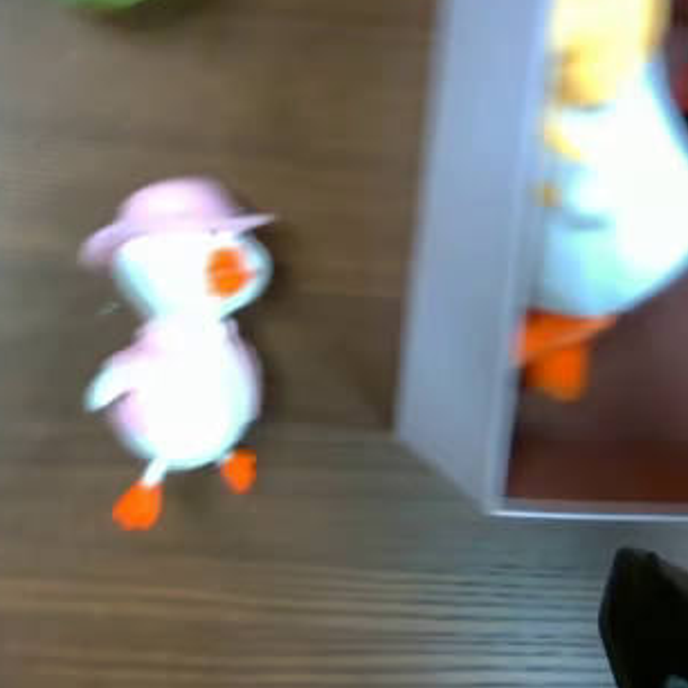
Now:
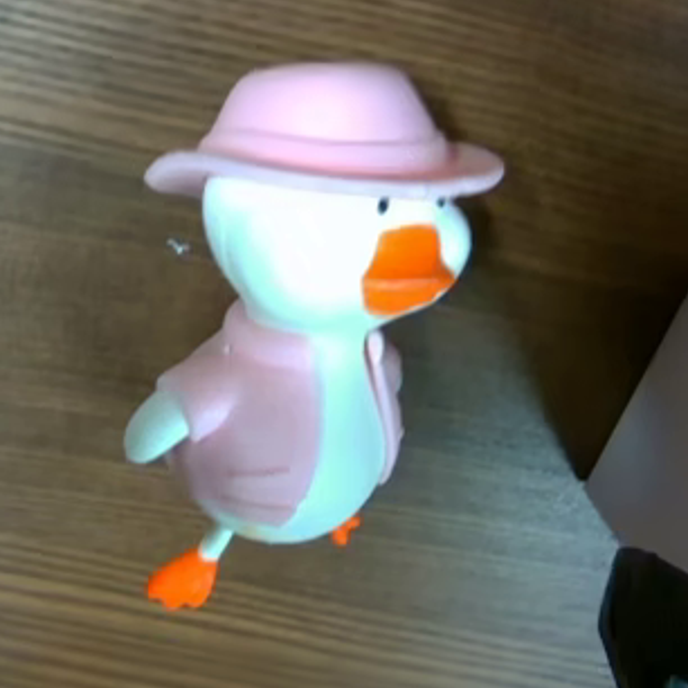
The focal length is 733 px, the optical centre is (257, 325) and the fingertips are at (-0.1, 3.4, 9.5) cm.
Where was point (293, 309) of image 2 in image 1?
[168, 301]
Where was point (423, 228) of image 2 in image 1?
[232, 249]
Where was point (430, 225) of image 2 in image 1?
[236, 248]
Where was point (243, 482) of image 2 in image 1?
[163, 414]
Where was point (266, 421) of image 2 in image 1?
[169, 375]
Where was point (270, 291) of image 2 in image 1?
[155, 297]
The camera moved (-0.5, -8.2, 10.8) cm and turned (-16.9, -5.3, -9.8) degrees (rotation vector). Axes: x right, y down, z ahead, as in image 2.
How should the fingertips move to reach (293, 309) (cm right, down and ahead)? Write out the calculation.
In image 1: (168, 301)
Lens distortion: small
With the camera's turn undone = (168, 301) rotated by (16.9, 5.3, 9.8) degrees = (258, 68)
Parallax in y = 68 - 309 = -241 px
Pixels from centre = 68 - 325 = -257 px
Depth = (focal length * move down - pixels from centre * move ahead) / parallax = (733 * (-8.2) - (-257) * 10.8) / (-241) = (-6010.6 - (-2775.6)) / (-241) = -3235 / (-241) = 13.4 cm
Right of the camera = (x - centre x) * depth / focal length = (293 - 257) * 13.4 / 733 = 0.7 cm
Down from the camera = (y - centre y) * depth / focal length = (309 - 325) * 13.4 / 733 = -0.3 cm
Offset = (right, down, depth) - fingertips = (0.7, -0.3, 13.4) - (-0.1, 3.4, 9.5) = (0.8, -3.7, 3.9) cm
Between the fingers? no
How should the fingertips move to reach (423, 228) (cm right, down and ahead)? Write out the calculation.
In image 1: (232, 249)
Lens distortion: small
With the camera's turn undone = (232, 249) rotated by (16.9, 5.3, 9.8) degrees = (335, 20)
Parallax in y = 20 - 228 = -208 px
Pixels from centre = 20 - 325 = -305 px
Depth = (focal length * move down - pixels from centre * move ahead) / parallax = (733 * (-8.2) - (-305) * 10.8) / (-208) = (-6010.6 - (-3294)) / (-208) = -2716.6 / (-208) = 13.1 cm
Right of the camera = (x - centre x) * depth / focal length = (423 - 257) * 13.1 / 733 = 3.0 cm
Down from the camera = (y - centre y) * depth / focal length = (228 - 325) * 13.1 / 733 = -1.7 cm
Offset = (right, down, depth) - fingertips = (3.0, -1.7, 13.1) - (-0.1, 3.4, 9.5) = (3.1, -5.1, 3.6) cm
Between the fingers? no
